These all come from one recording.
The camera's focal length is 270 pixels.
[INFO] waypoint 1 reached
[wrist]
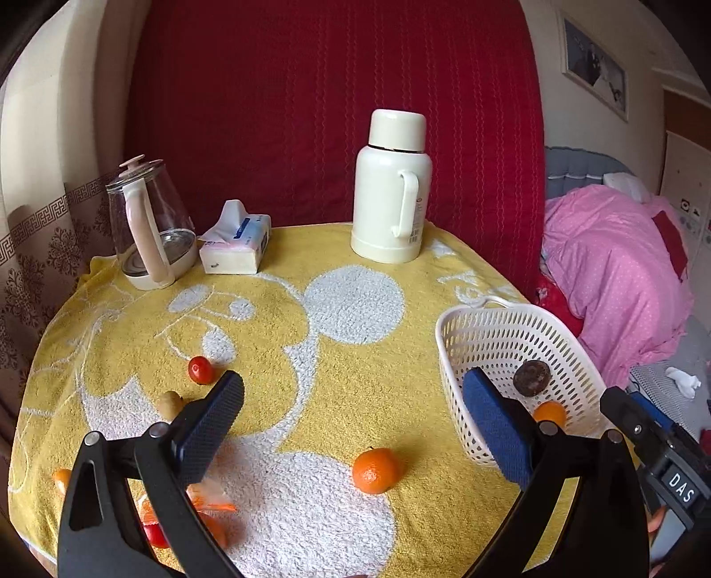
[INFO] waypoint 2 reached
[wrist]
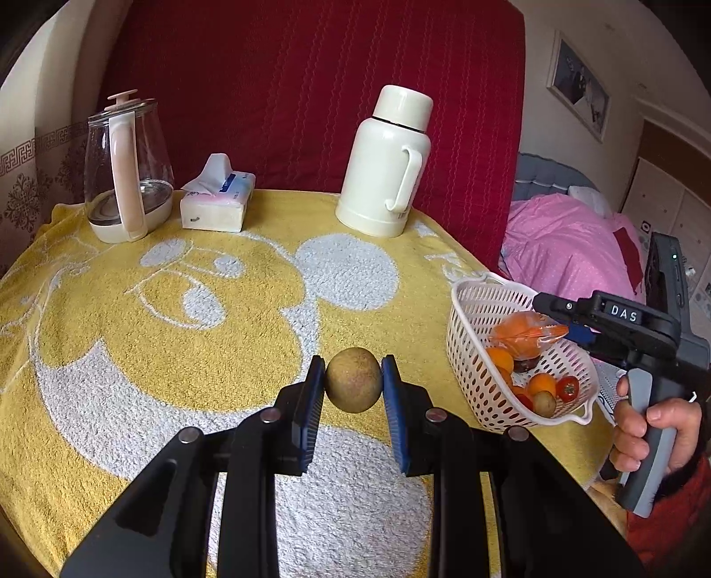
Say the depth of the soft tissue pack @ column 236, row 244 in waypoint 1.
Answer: ~37.9 cm
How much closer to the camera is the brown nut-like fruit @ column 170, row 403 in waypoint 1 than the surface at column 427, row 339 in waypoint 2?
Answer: 8.4 cm
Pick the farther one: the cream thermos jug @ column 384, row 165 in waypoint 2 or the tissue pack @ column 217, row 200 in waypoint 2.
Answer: the cream thermos jug
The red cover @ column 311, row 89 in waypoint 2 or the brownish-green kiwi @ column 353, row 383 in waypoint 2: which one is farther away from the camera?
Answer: the red cover
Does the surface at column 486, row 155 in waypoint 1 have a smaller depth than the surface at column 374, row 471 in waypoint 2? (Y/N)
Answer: N
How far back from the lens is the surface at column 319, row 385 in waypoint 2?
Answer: ~10.4 cm
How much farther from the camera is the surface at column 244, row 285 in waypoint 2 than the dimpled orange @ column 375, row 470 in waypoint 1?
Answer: 11.0 cm
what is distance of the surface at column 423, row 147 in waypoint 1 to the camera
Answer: ~37.2 cm
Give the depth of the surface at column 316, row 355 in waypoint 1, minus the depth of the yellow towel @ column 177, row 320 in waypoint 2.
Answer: 7.0 cm
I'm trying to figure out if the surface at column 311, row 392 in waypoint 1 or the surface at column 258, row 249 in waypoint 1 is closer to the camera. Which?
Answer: the surface at column 311, row 392 in waypoint 1
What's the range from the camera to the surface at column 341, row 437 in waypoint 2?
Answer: ~18.1 cm
